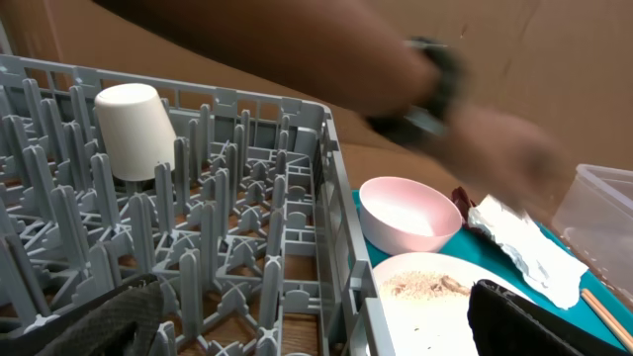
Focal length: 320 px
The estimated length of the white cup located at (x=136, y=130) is 102 millimetres.
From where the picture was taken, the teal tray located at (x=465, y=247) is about 395 millimetres away.
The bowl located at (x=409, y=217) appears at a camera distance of 400 millimetres.
